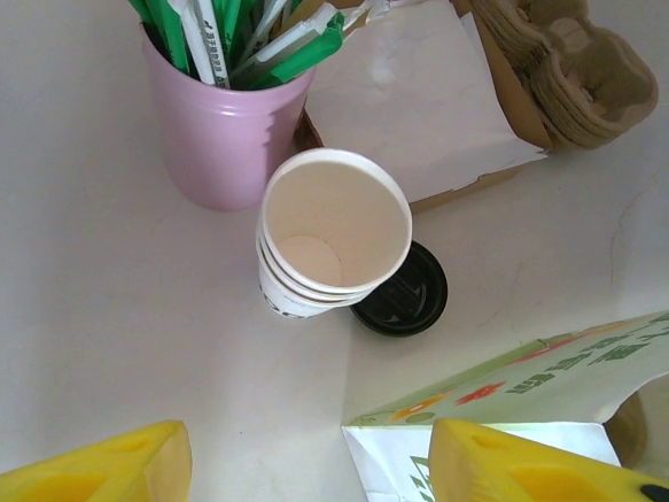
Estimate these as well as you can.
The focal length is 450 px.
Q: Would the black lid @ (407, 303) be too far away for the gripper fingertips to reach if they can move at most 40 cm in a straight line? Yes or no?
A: No
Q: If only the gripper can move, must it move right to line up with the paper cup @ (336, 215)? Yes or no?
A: Yes
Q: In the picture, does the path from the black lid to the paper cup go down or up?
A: Up
